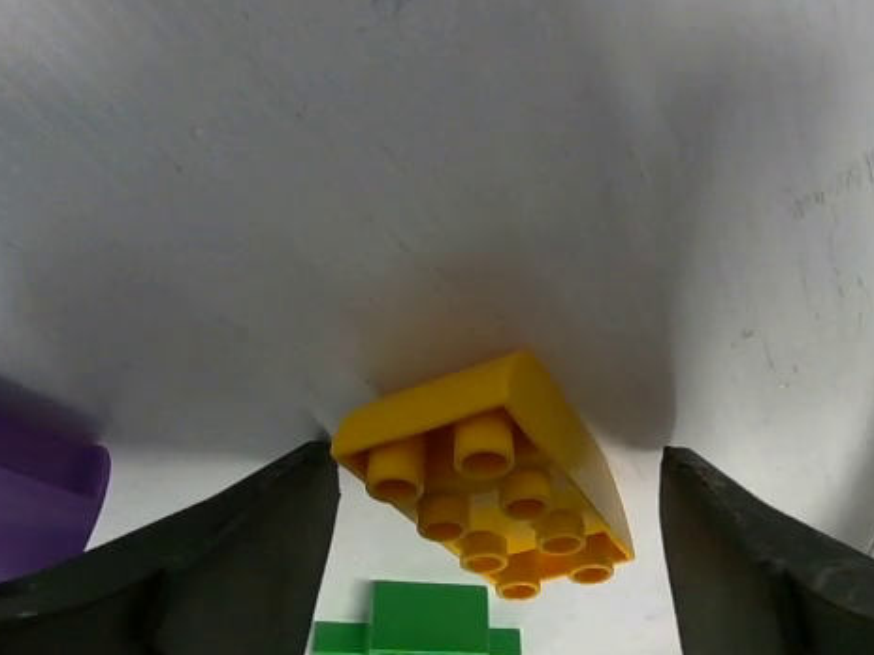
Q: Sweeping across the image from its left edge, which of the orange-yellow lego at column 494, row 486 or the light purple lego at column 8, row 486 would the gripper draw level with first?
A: the light purple lego
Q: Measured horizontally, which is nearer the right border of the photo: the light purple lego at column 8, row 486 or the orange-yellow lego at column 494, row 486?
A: the orange-yellow lego
